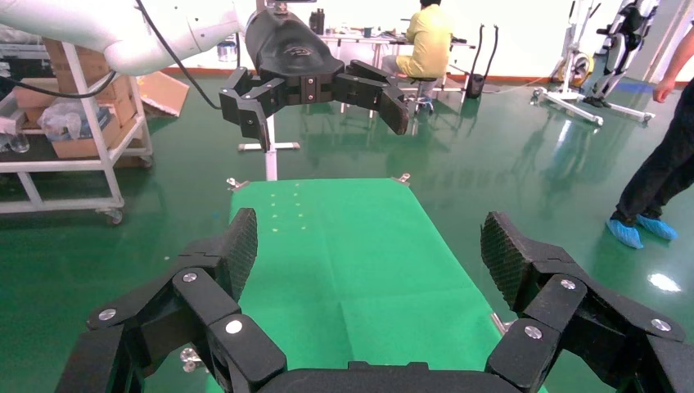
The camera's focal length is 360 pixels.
* **lens-to-point (275, 197) distance (m):** 1.2
* **range point (554, 122) to point (24, 354) (m):** 4.5
* **point (74, 110) vs point (554, 122) closest:** point (74, 110)
